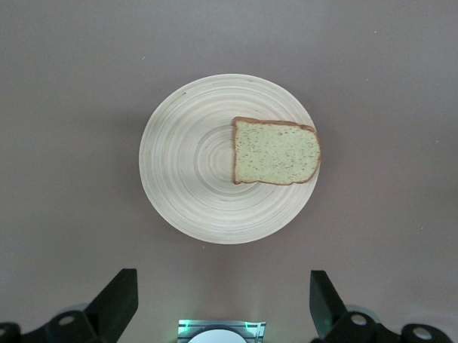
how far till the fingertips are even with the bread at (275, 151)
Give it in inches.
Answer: Along the tool axis, the bread at (275, 151) sits beyond the tool tip by 12.7 inches.
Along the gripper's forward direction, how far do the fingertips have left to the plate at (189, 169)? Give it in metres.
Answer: The plate at (189, 169) lies ahead of the gripper tips, along the gripper axis, by 0.347 metres.
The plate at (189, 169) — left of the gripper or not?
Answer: Yes
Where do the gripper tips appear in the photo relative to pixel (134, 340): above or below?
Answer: In the photo, the gripper tips are above pixel (134, 340).
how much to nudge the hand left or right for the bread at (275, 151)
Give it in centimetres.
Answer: To line the gripper up with the bread at (275, 151), it needs to move 6.2 centimetres to the right.
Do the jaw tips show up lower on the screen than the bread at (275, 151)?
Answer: Yes.
